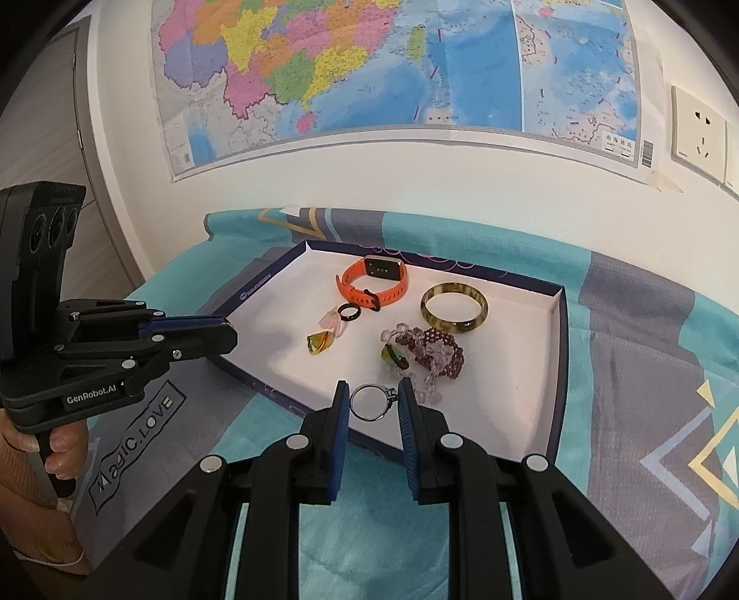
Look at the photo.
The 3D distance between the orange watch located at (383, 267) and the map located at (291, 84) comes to 0.298 meters.
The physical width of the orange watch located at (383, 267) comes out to 0.069 meters.
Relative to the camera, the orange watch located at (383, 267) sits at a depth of 0.290 meters.
